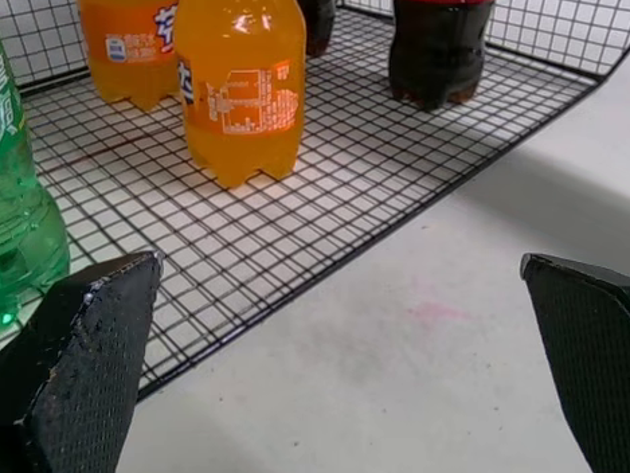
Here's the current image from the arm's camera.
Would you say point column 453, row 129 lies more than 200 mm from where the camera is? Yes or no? Yes
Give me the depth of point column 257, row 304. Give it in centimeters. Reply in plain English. The distance from the camera to point column 257, row 304 is 21 cm.
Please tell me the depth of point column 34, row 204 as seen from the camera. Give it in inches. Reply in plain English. Seen from the camera, point column 34, row 204 lies at a depth of 7 in.
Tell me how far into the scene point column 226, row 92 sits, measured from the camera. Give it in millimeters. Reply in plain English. Along the camera's viewing axis, point column 226, row 92 is 232 mm out.
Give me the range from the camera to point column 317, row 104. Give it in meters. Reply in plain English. Point column 317, row 104 has a depth from the camera of 0.34 m.
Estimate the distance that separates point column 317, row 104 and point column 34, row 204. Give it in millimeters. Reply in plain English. Going straight from point column 317, row 104 to point column 34, row 204 covers 203 mm.
